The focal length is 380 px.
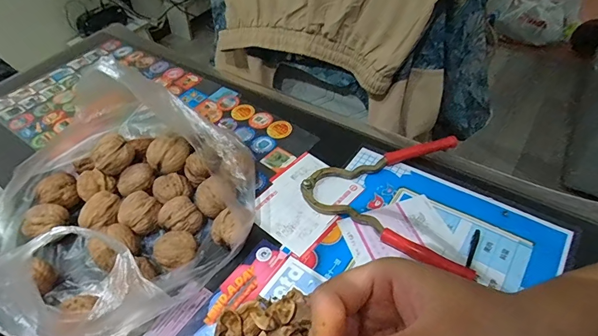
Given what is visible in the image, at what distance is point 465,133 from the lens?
0.776 metres

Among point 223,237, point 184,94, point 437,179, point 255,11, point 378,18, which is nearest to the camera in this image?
point 223,237

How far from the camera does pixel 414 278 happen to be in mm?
176

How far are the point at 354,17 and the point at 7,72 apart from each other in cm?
91.6

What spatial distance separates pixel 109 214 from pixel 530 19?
2.347 m

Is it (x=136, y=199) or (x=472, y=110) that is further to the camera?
(x=472, y=110)

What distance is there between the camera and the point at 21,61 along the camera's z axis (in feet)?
5.726

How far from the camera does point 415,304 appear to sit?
166 mm

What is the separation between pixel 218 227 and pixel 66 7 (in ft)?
6.256

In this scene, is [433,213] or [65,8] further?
[65,8]

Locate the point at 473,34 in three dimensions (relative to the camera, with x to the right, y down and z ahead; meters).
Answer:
(0.304, -0.233, 0.656)

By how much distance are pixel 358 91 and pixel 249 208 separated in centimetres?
43.3

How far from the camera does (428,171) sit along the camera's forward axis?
0.398 meters

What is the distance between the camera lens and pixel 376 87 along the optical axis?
643 millimetres

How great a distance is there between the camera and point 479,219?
35.1cm

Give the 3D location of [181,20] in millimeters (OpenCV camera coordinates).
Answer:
(-702, -885, 2255)

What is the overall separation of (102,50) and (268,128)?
1.183 feet

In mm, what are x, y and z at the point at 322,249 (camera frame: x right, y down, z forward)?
(21, 75, 344)

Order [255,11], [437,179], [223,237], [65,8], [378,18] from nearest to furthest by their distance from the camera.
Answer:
1. [223,237]
2. [437,179]
3. [378,18]
4. [255,11]
5. [65,8]

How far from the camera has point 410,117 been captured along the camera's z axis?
67.3 cm

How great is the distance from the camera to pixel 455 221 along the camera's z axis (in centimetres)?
35.3

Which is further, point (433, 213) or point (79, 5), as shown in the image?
point (79, 5)

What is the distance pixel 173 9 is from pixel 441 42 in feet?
6.575
